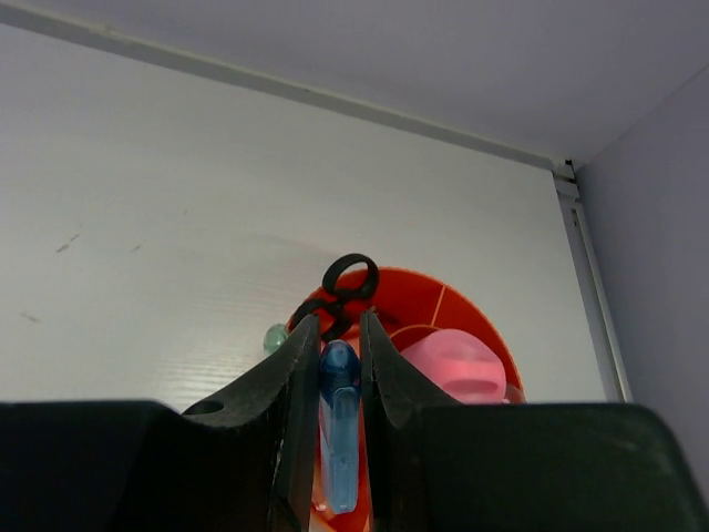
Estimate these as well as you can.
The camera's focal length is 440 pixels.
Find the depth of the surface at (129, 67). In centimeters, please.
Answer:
37.2 centimeters
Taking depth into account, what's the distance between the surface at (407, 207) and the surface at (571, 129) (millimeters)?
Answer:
244 millimeters
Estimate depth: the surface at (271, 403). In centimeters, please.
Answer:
7.6 centimeters
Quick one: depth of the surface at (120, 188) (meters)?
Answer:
0.322 meters
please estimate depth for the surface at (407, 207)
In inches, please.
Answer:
16.1 inches
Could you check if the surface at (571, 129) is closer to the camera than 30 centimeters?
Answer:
No
